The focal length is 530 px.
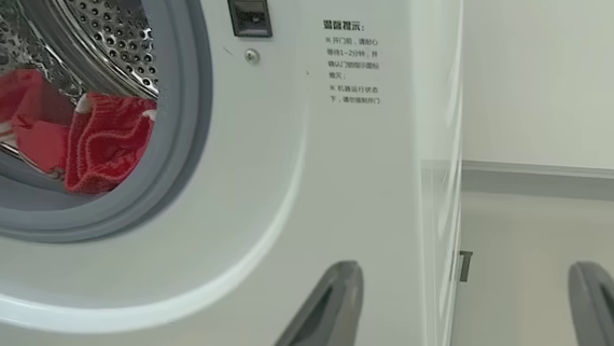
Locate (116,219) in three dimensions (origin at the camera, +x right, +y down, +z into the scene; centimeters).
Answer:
(-13.7, 3.7, 43.6)

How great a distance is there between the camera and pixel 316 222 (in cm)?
36.9

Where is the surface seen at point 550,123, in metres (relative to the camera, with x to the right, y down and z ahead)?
(0.447, -0.102, 0.939)

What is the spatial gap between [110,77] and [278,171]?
0.535 metres

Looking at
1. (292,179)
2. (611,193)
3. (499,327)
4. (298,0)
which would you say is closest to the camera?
(298,0)

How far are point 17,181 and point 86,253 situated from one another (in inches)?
3.99

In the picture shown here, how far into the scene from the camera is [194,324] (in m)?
0.445

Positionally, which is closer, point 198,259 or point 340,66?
point 340,66

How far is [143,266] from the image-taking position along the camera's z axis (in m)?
0.455

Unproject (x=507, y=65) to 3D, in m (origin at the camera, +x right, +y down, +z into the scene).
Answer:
(0.351, -0.197, 0.927)

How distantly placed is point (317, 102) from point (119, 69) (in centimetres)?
58.0

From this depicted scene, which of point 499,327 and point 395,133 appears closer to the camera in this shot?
point 395,133

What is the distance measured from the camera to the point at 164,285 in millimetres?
456

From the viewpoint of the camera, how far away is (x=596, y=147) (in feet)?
3.044

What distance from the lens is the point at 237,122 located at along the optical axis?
0.376 meters

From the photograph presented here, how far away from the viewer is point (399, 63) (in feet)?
1.010

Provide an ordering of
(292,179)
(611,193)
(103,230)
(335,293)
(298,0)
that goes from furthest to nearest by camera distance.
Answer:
(611,193)
(103,230)
(292,179)
(298,0)
(335,293)

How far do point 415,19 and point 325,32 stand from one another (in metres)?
0.049

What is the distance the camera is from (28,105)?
21.49 inches

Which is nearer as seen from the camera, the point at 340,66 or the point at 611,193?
the point at 340,66

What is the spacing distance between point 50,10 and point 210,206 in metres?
0.543

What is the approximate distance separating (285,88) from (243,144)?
0.174ft

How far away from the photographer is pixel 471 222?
3.231 ft
